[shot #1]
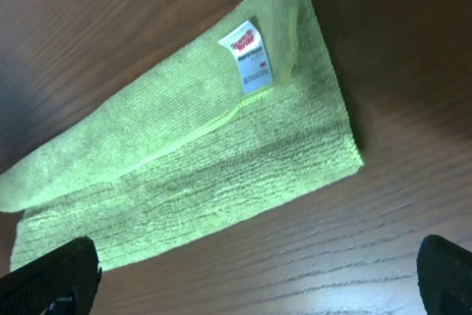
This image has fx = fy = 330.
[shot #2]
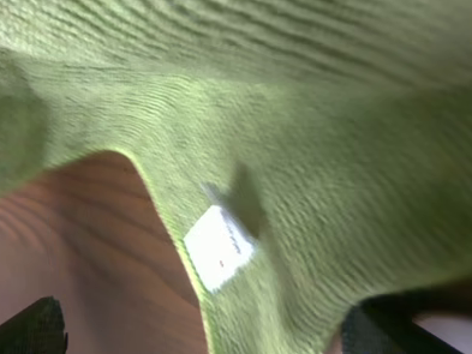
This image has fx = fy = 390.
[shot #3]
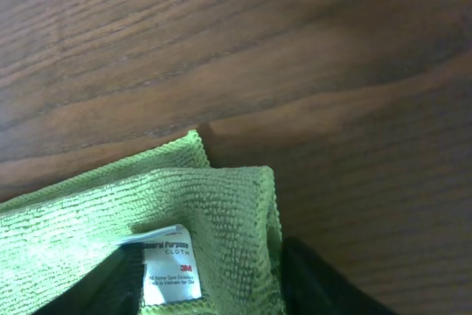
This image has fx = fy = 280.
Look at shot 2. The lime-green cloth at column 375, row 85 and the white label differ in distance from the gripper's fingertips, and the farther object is the lime-green cloth.
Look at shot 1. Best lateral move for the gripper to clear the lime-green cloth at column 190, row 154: right.
